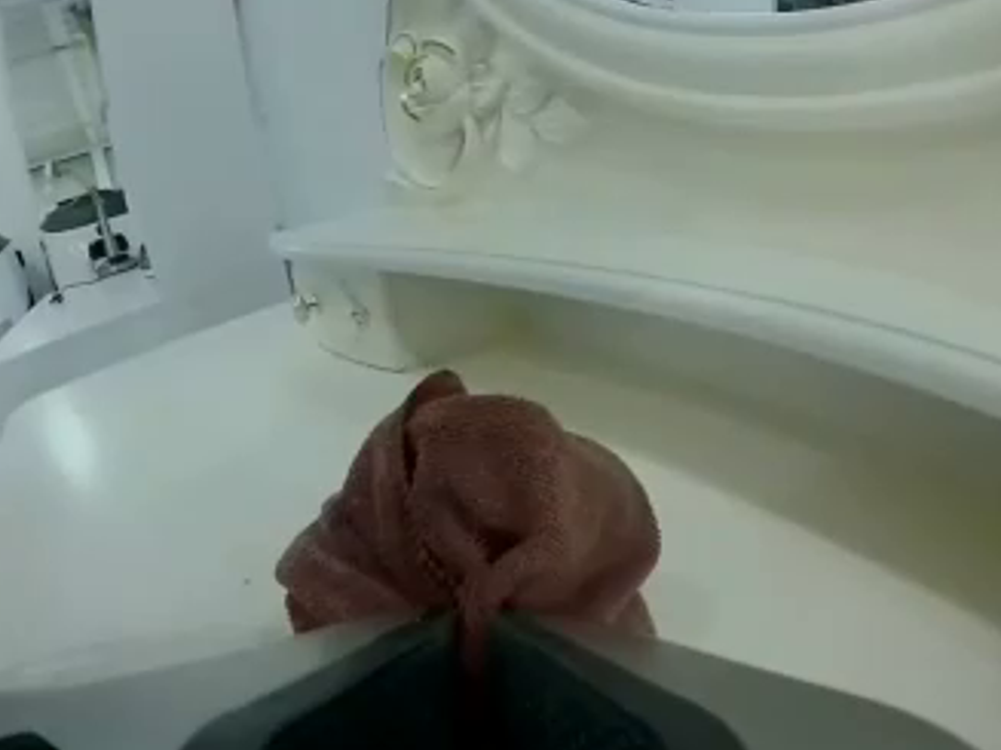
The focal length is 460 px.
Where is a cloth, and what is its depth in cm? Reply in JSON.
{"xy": [476, 509], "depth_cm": 10.7}
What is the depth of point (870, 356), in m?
0.089
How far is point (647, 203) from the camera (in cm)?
23.1
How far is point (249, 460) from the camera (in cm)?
23.0
